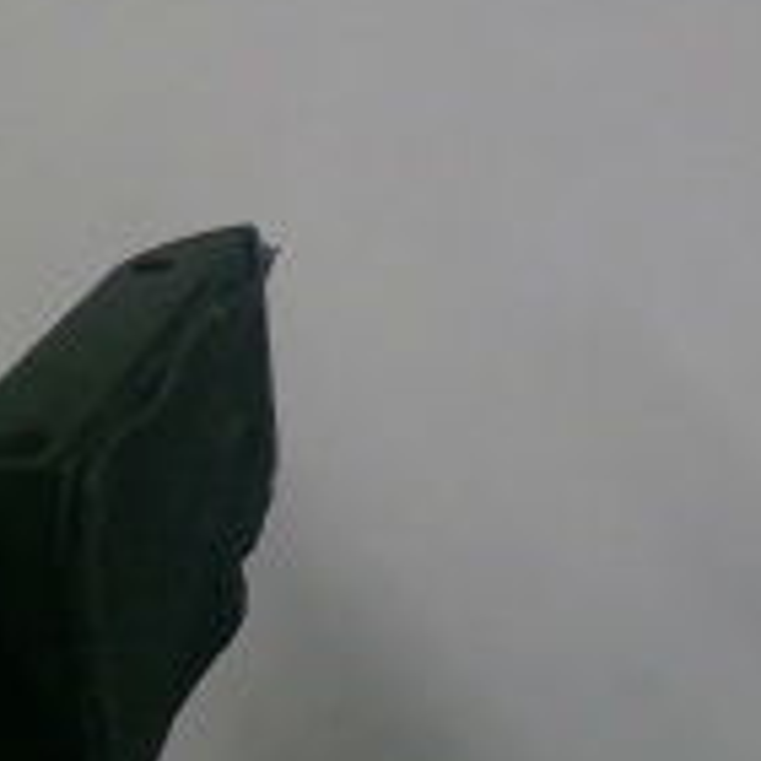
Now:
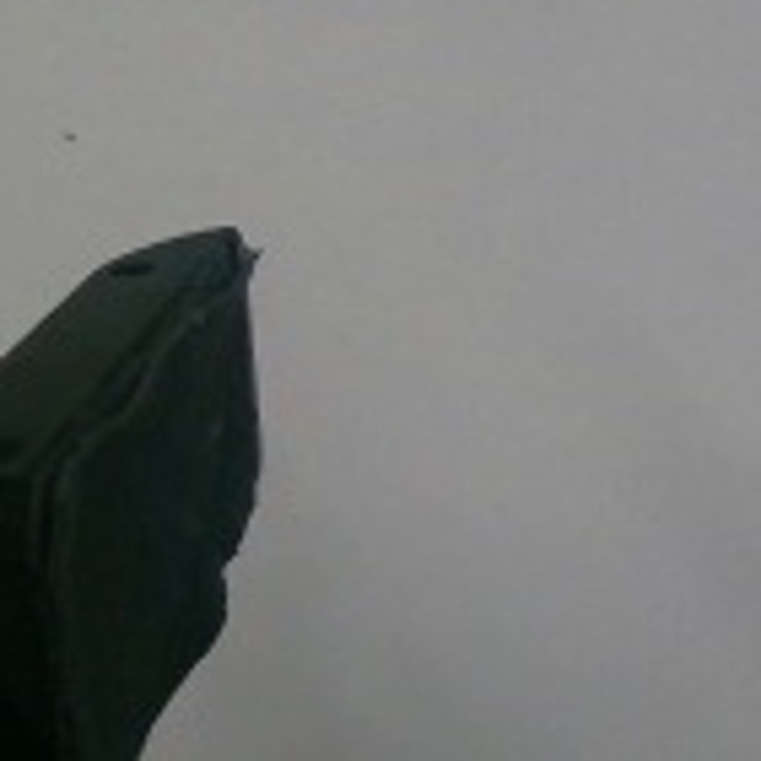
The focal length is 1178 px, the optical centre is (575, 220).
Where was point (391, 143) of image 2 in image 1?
out of view
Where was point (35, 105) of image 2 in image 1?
out of view
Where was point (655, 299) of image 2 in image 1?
[491, 168]
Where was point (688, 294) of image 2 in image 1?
[526, 163]
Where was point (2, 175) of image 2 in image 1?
out of view
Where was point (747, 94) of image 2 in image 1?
out of view
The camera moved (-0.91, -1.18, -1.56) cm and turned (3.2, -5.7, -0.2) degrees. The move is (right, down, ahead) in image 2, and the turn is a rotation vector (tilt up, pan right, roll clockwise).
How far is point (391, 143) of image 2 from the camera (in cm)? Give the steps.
In image 1: out of view, so can't triangulate
Depth by eye ≈ 22.0 cm
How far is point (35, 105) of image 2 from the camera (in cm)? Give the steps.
In image 1: out of view, so can't triangulate
Depth by eye ≈ 20.1 cm
